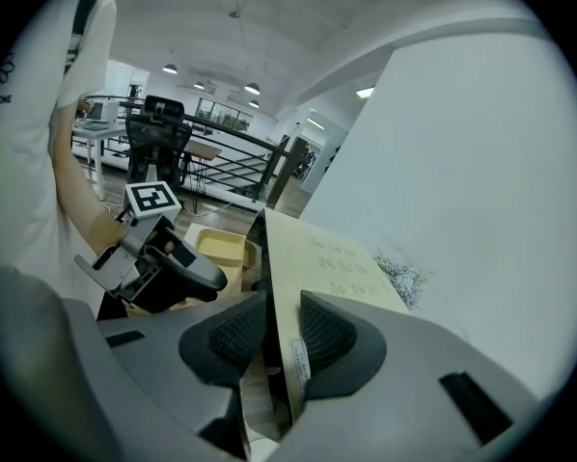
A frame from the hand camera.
Q: How much more depth does the spot at pixel x=330, y=167 have than the spot at pixel x=355, y=244? Round it.
A: approximately 25 inches
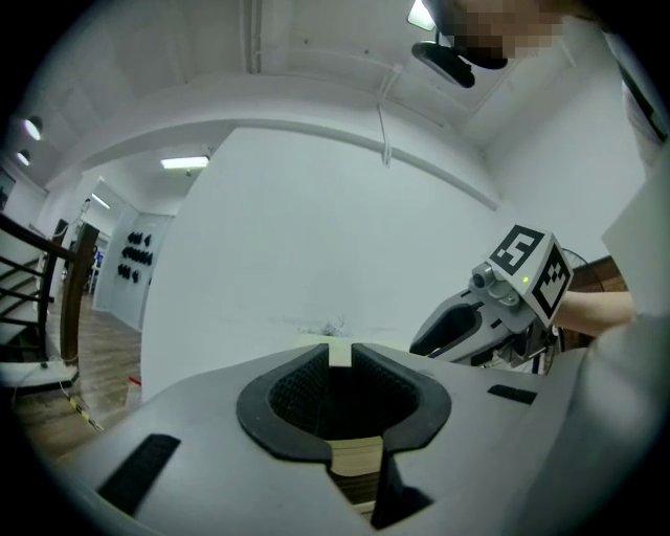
Q: How much more depth does the spot at pixel x=251, y=194 have than the spot at pixel x=412, y=374? Round it.
A: approximately 22 inches
